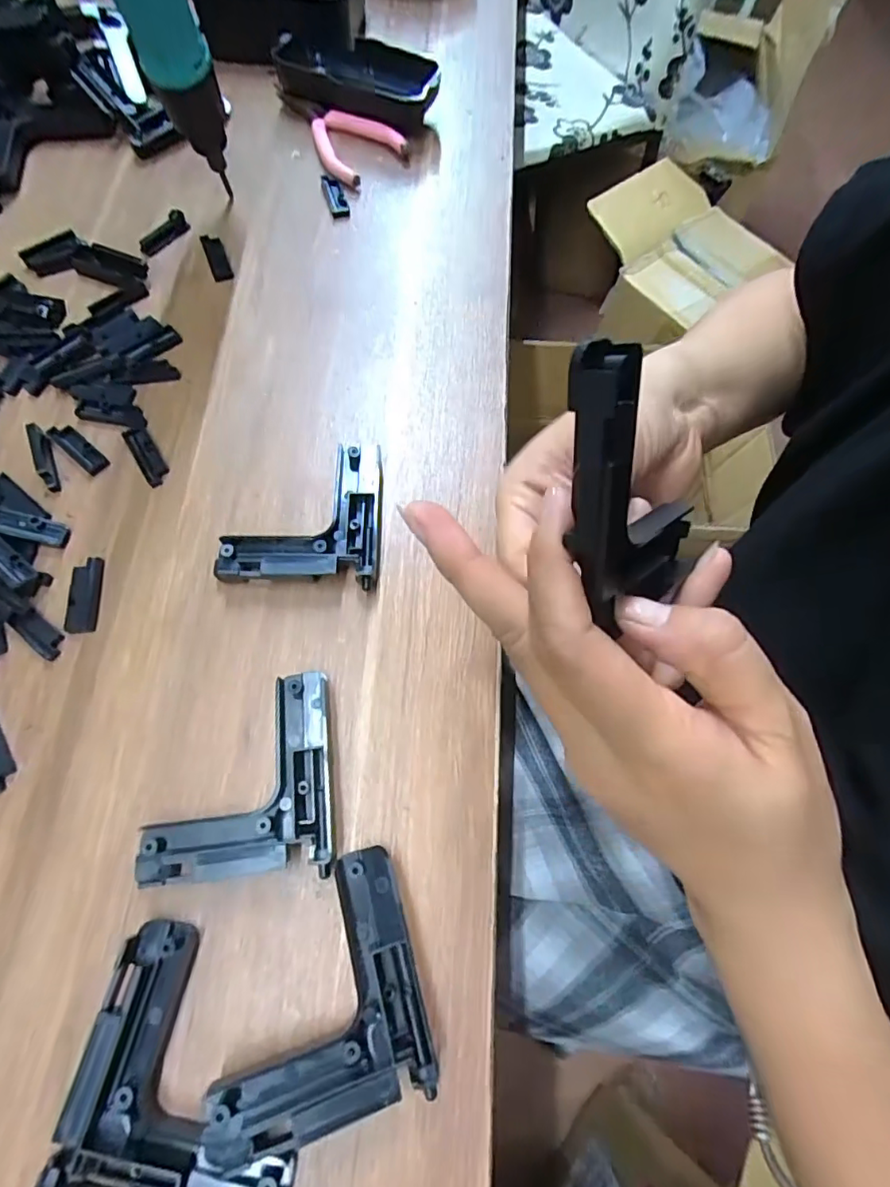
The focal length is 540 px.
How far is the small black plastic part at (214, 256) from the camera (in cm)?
32.6
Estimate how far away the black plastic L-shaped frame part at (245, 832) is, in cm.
21.8
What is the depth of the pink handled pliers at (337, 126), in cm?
36.7
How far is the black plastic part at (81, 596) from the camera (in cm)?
24.7
